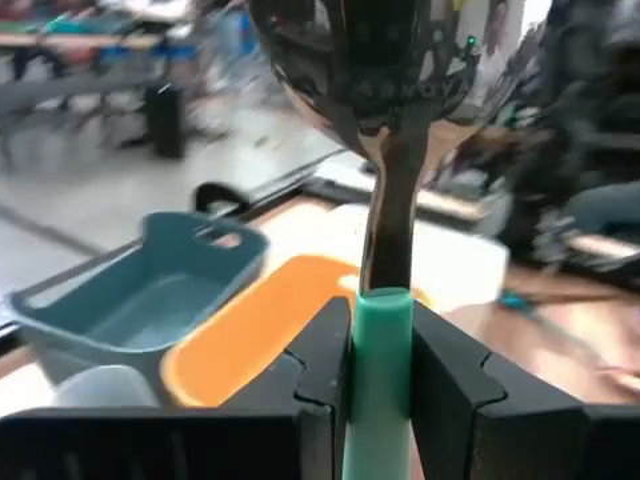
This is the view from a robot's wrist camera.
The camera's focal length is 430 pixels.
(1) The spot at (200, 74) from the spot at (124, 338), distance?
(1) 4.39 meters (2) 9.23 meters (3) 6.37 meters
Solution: 1
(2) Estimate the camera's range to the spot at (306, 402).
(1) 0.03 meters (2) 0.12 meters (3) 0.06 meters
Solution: 3
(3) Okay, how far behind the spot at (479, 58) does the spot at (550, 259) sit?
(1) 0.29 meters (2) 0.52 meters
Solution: 2
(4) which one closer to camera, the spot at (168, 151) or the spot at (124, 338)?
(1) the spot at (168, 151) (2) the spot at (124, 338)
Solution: 2
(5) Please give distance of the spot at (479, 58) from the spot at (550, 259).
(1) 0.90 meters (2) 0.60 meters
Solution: 2
